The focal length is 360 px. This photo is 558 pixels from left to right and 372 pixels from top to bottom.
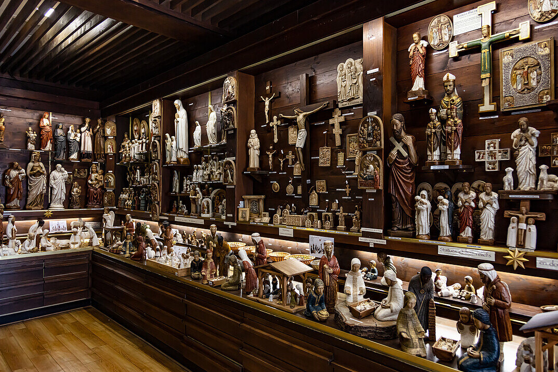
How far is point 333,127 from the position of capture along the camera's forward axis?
4.10 meters

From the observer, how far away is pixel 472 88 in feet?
10.0

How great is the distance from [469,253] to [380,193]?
893mm

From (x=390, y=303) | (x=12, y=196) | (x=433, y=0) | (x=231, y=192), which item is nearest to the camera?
(x=390, y=303)

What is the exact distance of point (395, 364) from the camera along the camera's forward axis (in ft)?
7.11

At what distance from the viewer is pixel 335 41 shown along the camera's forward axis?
3875mm

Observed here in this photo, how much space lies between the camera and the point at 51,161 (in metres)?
7.71

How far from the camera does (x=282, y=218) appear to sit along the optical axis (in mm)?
4461

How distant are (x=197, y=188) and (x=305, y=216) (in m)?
2.31

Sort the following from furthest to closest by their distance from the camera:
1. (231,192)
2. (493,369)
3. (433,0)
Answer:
1. (231,192)
2. (433,0)
3. (493,369)

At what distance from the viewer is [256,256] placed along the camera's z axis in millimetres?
3556

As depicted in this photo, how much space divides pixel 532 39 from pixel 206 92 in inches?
178

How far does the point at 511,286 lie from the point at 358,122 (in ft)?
6.79

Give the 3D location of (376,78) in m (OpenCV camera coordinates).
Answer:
(0.91, -1.00, 3.37)

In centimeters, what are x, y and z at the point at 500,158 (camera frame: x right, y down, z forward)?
(176, -22, 286)

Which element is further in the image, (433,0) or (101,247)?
(101,247)

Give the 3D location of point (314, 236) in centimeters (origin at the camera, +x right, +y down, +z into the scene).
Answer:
(39, 56, 396)

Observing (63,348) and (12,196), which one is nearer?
(63,348)

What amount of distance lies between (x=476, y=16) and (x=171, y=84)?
4.61 metres

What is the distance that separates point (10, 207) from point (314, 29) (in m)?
6.81

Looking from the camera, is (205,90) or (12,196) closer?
(205,90)

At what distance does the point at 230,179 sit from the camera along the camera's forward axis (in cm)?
495

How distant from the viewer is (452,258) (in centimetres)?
289
